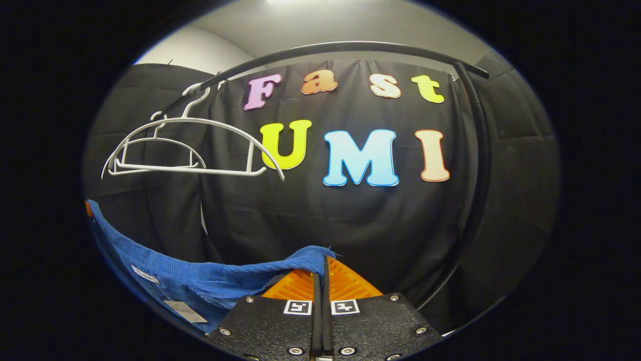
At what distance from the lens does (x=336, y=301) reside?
6.5 centimetres

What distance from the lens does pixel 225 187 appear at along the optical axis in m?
0.878

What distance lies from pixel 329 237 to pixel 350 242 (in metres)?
0.109

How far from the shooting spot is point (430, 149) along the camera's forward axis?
0.653 m

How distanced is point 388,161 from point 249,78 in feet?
4.123

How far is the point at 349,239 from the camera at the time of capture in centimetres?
73.8

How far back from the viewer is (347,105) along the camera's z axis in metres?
0.776

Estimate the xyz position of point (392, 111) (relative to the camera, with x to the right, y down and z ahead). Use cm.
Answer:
(38.2, -44.3, 71.1)

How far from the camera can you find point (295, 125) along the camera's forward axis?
2.823 feet

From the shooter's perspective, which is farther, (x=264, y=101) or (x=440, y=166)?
(x=264, y=101)

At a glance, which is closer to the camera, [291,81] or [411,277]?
[411,277]

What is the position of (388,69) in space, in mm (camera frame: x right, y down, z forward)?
(428, -831, 700)

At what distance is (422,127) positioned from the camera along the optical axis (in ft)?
2.200

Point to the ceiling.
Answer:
[301,20]

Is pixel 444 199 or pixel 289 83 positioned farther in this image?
pixel 289 83

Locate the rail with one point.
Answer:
(340, 47)

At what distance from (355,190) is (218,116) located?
114.5 centimetres

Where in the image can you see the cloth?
(210, 281)

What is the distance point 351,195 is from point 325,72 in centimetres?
90.0

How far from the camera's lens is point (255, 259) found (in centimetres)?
85.4
